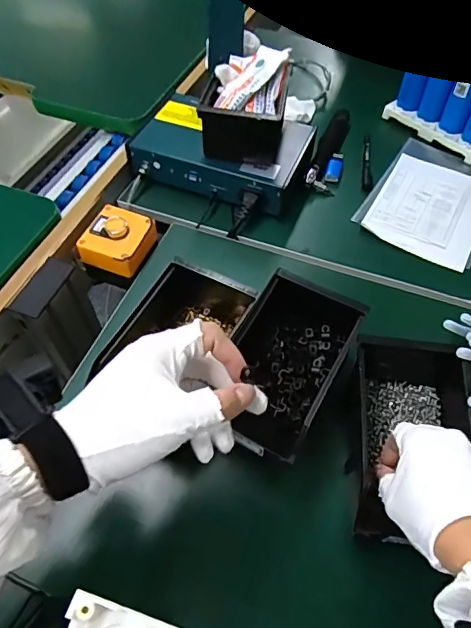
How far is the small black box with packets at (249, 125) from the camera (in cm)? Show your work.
Opposite edges: (288, 56), (206, 157)
Actual size across the view: about 18.0 cm
Size in the image = sqrt((288 - 206)^2 + (157 - 56)^2) = 130 px
Focal length: about 470 px
Depth = focal length * actual size / size in the image = 470 * 18.0 / 130 = 65.1 cm
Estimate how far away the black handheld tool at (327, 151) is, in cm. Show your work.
Opposite edges: (346, 109), (307, 186)
Actual size across the view: about 13.6 cm
Size in the image = sqrt((346 - 307)^2 + (186 - 109)^2) = 86 px
Depth = focal length * actual size / size in the image = 470 * 13.6 / 86 = 74.3 cm
